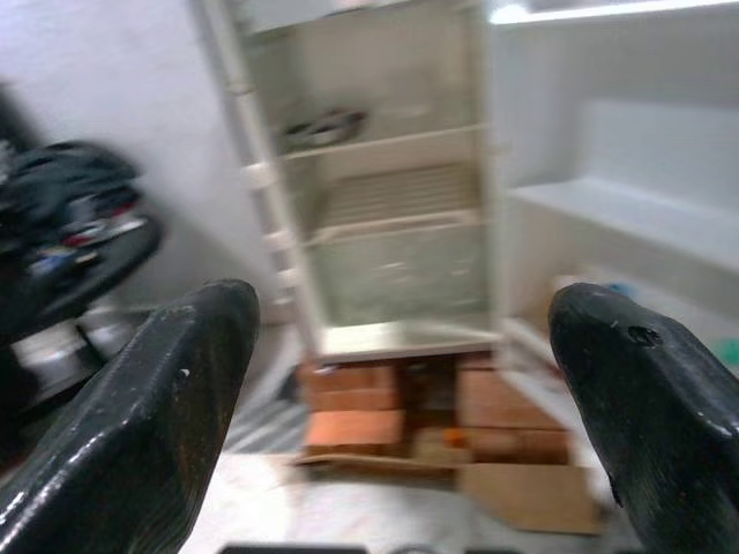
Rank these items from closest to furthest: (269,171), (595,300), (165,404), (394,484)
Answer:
(165,404), (595,300), (269,171), (394,484)

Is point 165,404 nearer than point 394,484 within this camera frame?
Yes

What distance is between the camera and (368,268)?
3.009ft

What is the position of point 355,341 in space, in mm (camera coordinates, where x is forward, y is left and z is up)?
(927, 35, -127)

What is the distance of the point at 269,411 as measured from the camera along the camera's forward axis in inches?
48.80

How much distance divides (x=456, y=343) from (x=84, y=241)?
2.963ft

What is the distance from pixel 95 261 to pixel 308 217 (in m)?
0.57

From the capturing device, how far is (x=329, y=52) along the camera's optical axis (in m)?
0.83

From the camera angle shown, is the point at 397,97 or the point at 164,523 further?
the point at 397,97

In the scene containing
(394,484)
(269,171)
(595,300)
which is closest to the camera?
(595,300)

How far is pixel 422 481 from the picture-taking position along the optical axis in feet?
3.19

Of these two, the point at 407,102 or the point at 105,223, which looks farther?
the point at 105,223

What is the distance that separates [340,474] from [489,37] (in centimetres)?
89.6

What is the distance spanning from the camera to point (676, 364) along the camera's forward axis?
0.216 feet

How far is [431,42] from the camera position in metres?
0.81

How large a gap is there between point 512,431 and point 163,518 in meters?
0.90

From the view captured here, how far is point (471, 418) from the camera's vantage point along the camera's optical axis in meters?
0.90

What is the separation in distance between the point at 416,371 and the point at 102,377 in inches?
37.20

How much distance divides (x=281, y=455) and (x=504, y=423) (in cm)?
54.0

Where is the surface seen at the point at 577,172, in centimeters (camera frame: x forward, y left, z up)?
(53.8, -23.5, 11.9)

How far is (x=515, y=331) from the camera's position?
2.333 feet

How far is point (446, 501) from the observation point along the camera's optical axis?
0.93m

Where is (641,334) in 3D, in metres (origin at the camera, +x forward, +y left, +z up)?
(0.073, -0.042, -0.009)
